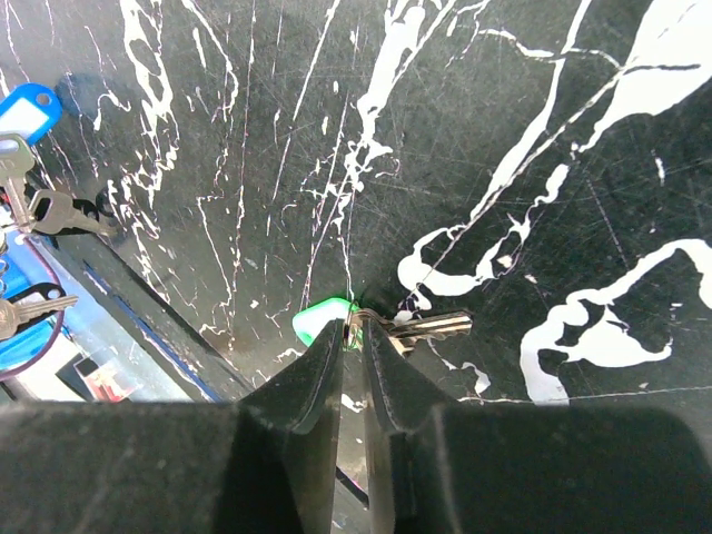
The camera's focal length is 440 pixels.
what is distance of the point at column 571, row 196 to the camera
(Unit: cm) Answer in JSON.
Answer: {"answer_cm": 8.8}
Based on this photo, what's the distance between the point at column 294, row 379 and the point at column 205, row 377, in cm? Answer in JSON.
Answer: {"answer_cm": 29.0}
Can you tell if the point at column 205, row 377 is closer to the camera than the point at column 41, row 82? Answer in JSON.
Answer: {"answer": false}
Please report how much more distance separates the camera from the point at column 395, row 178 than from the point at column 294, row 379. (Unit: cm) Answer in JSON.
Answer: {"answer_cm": 2.3}
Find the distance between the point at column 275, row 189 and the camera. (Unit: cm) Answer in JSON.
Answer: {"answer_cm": 15.0}
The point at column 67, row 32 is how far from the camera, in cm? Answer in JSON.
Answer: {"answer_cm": 18.2}
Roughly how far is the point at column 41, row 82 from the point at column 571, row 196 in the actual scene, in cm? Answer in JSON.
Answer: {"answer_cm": 26.7}
